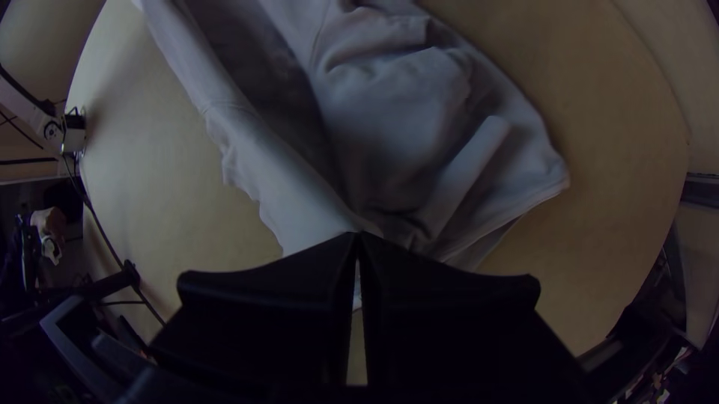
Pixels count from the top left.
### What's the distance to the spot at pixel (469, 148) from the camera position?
roughly 16.1 cm

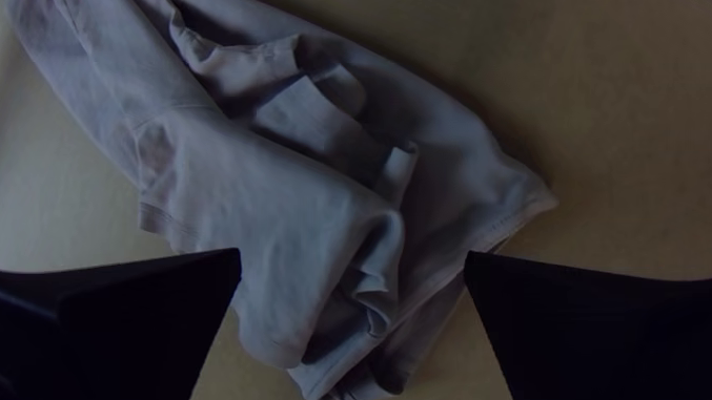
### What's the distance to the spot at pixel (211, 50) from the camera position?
roughly 19.3 cm

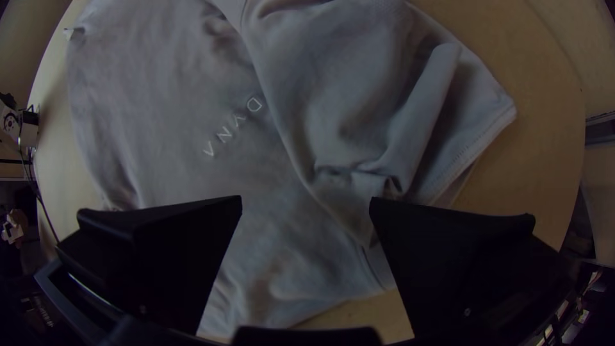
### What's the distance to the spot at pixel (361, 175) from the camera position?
roughly 13.4 cm

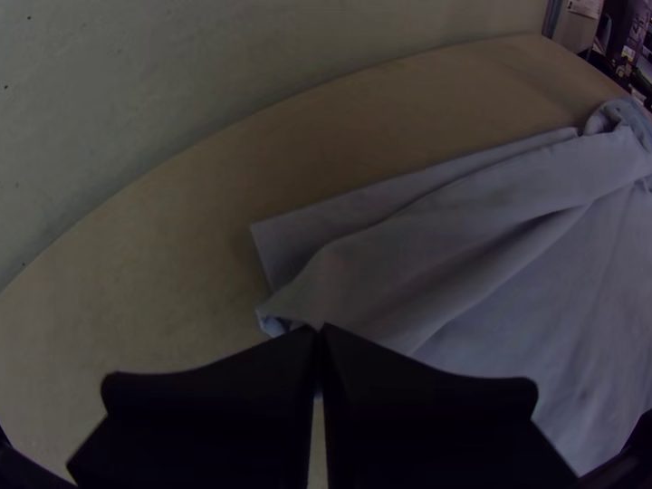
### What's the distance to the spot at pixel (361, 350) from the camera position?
roughly 7.2 cm

